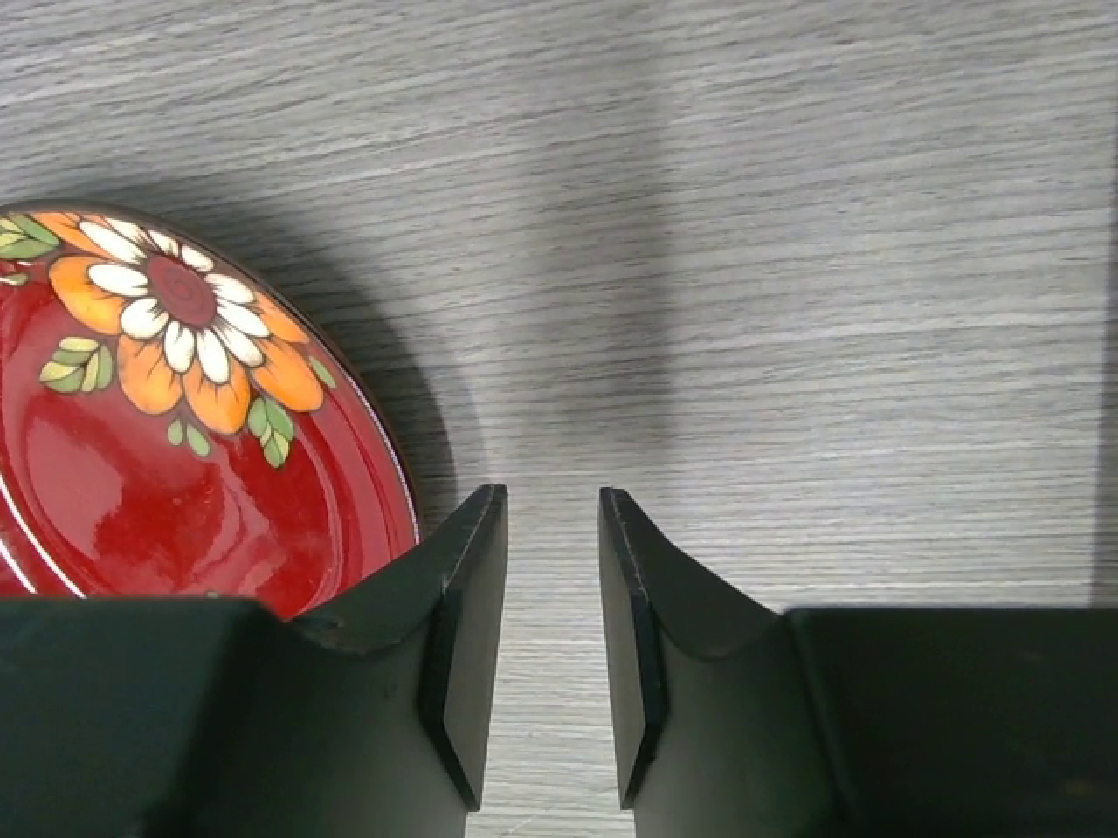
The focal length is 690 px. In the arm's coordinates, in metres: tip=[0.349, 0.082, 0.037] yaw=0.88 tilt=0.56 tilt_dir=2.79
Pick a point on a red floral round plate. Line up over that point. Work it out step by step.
Red floral round plate: at (165, 463)
Spot straight below the gripper: (568, 462)
Gap right in the image ≈ -0.109 m
Gap up in the image ≈ -0.007 m
Image right, in the arm's axes = (cos(yaw), sin(yaw)) = (cos(0.88), sin(0.88)) = (0.637, 0.771)
Image up, in the arm's axes = (-sin(yaw), cos(yaw)) = (-0.771, 0.637)
Move = gap right × image right + gap up × image up = -0.109 × (0.637, 0.771) + (-0.007) × (-0.771, 0.637) = (-0.064, -0.088) m
Goal = tip + move = (0.349, 0.082) + (-0.064, -0.088) = (0.285, -0.006) m
Length of the move = √((-0.064)² + (-0.088)²) = 0.109 m
Lined up to begin with (within 0.02 m)? 0.109 ≥ 0.02, so no
